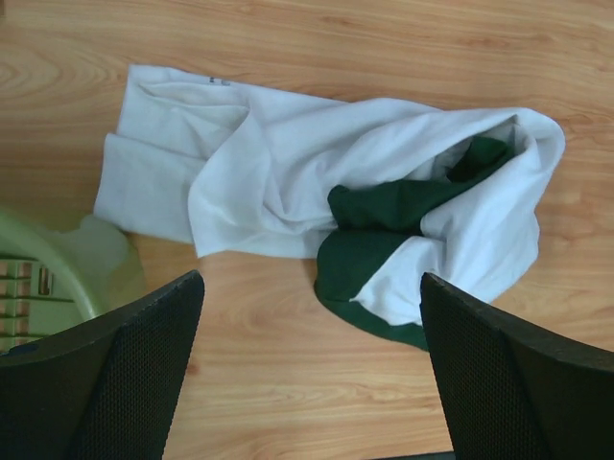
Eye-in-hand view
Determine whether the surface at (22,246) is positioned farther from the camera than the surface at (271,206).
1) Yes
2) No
2
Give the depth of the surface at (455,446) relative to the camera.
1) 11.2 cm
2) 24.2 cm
1
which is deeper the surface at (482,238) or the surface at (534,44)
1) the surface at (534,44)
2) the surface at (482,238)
1
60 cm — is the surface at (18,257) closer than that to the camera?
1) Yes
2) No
1
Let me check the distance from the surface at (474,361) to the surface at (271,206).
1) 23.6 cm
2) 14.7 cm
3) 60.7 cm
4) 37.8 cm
1
